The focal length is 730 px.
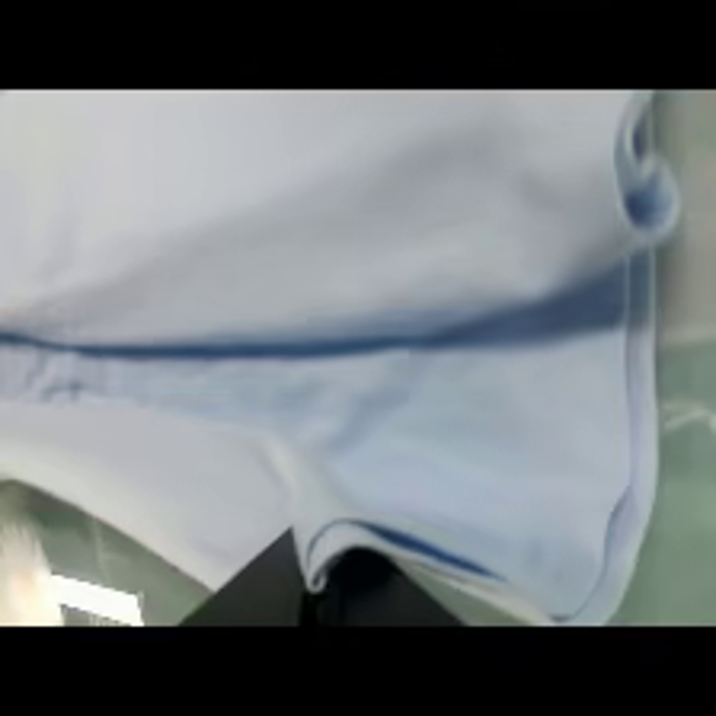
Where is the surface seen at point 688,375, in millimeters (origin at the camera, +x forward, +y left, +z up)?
(197, -101, 6)

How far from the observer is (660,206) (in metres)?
0.191

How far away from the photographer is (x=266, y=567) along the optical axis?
158 mm

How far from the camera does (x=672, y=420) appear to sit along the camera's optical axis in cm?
20.3

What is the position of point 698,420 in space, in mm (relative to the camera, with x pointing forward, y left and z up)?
(198, -104, -6)

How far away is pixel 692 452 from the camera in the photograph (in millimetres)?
201

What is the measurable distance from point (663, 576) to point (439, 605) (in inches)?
4.34

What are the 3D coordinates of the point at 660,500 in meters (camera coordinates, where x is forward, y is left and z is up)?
(0.211, -0.100, -0.029)

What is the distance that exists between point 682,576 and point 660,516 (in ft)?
0.059

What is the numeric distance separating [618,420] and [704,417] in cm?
2.4

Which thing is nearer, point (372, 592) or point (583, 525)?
point (372, 592)

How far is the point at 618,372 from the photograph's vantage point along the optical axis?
21.3 centimetres

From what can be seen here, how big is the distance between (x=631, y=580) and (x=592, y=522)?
0.020 m

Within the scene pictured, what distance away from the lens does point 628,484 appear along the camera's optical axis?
0.218 m

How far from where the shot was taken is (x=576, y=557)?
0.764ft

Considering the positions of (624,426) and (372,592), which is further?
(624,426)

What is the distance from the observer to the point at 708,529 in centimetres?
20.2

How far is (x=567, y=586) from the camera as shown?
0.777 feet

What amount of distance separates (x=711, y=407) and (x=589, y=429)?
36mm
